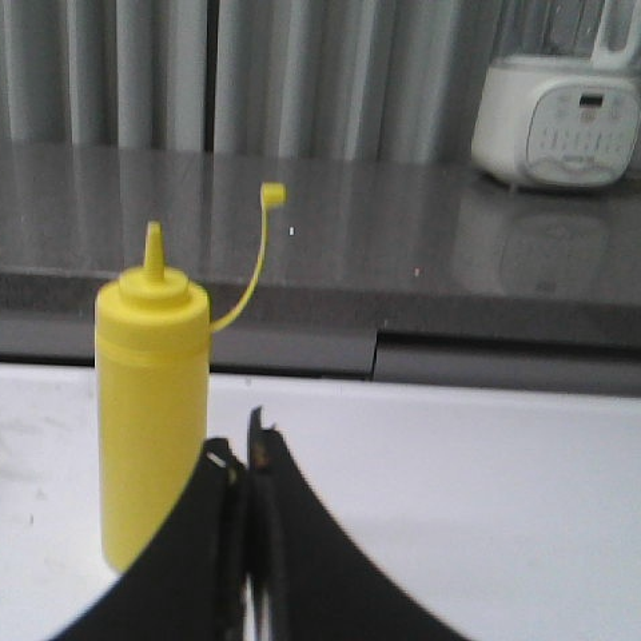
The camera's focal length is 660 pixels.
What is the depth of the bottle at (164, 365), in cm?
36.6
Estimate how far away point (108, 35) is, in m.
1.12
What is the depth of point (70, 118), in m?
1.17
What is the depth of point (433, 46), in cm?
110.3
